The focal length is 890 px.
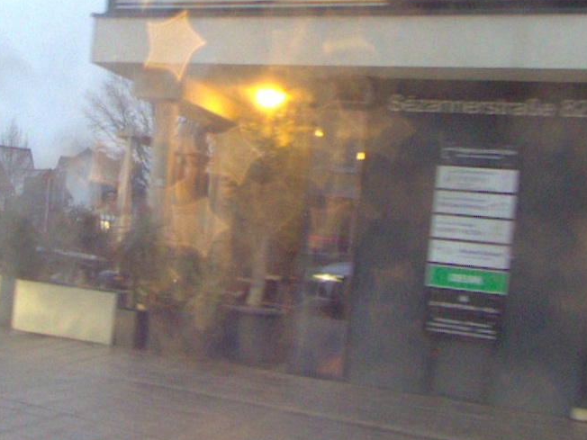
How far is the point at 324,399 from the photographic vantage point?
7999 mm

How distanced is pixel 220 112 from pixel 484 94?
10.8 feet

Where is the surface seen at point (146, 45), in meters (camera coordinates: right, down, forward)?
(-1.50, -1.71, 8.99)

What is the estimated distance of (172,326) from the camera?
362 inches

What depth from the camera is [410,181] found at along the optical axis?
900 cm

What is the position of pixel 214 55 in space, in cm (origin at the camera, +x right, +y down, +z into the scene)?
(-78, -156, 882)

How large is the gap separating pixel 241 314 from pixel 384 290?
1557mm

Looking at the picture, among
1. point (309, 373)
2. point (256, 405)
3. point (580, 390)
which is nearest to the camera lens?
point (256, 405)

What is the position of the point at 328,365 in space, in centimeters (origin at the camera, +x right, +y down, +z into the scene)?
(32, 145, 942)

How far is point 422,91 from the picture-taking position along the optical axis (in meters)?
8.99

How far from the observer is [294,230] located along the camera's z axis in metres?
10.7

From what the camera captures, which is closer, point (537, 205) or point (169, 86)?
point (537, 205)

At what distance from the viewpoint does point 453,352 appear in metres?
8.87

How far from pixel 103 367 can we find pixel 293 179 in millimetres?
2962

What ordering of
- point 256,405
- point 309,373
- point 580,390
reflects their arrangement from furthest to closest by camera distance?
point 309,373 > point 580,390 > point 256,405

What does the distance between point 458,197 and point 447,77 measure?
1.08m

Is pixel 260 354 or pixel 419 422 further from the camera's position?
pixel 260 354

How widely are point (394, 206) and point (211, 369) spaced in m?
2.38

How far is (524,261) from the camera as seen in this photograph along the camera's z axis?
28.7ft

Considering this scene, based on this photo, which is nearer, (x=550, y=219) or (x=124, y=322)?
(x=550, y=219)

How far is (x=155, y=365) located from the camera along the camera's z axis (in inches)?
345

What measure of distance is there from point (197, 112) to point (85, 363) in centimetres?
318

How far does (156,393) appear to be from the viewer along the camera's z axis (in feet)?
23.4
